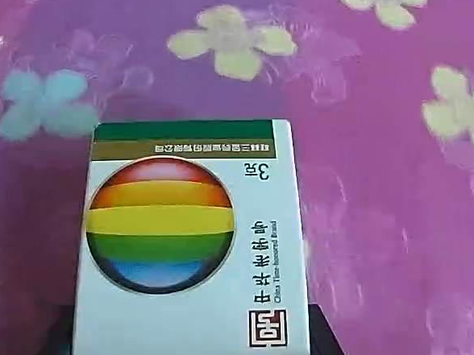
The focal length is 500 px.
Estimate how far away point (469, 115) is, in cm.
15.4
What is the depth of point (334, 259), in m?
0.135
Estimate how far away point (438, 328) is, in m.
0.122
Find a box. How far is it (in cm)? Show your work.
Pixel: (191, 336)
Edge pixels: (73, 341), (308, 341)
Apparent size = 308 - 73 = 235 px
Actual size ≈ 4.9 cm
Distance = focal length × actual size / apparent size = 500 × 4.9 / 235 = 10.4 cm
